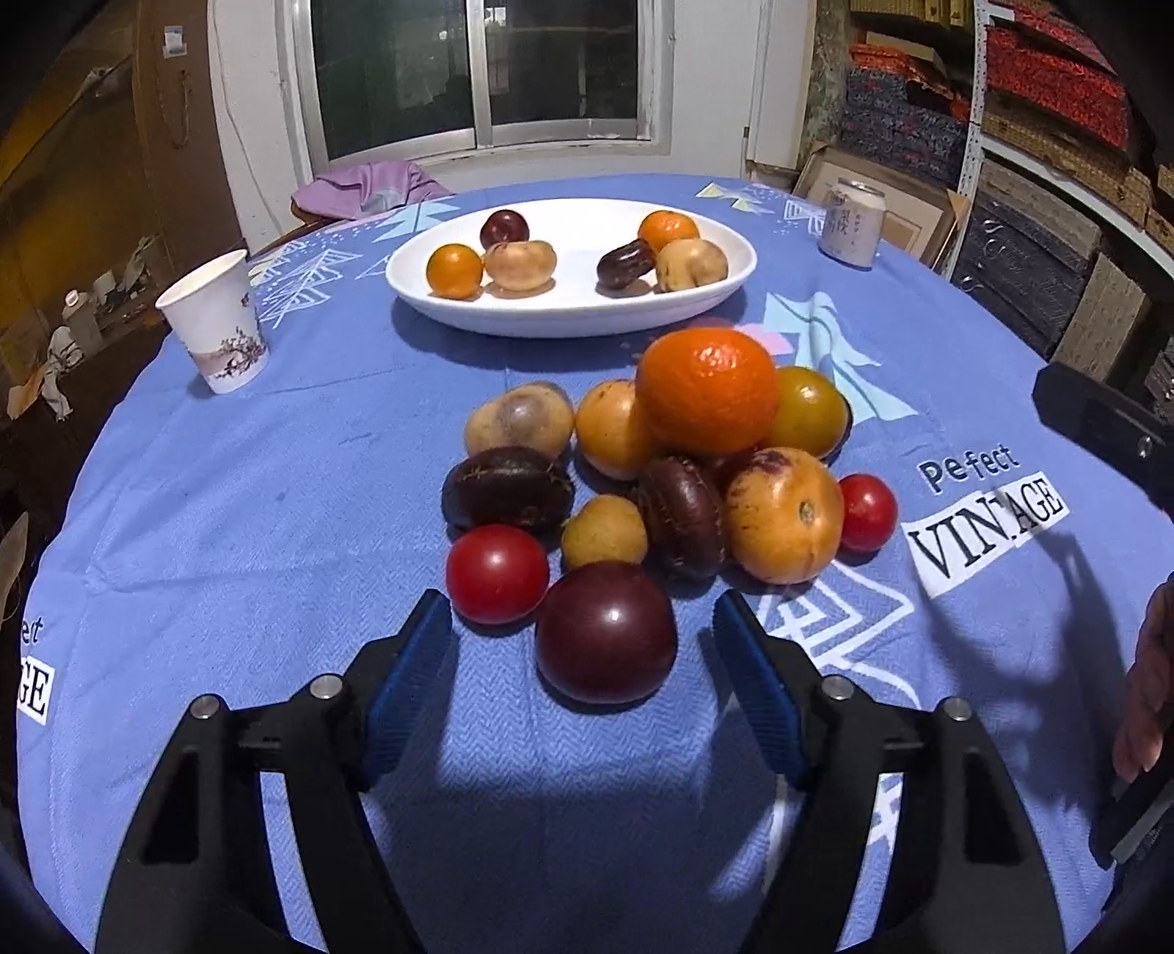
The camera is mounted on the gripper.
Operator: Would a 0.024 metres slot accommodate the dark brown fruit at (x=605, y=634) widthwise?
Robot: No.
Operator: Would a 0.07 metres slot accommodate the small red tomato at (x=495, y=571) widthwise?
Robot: Yes.
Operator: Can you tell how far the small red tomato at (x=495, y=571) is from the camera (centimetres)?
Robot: 12.2 centimetres.
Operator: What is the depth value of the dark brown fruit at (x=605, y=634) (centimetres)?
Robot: 10.2 centimetres.
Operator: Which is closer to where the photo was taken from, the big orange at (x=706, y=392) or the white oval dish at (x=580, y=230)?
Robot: The big orange.
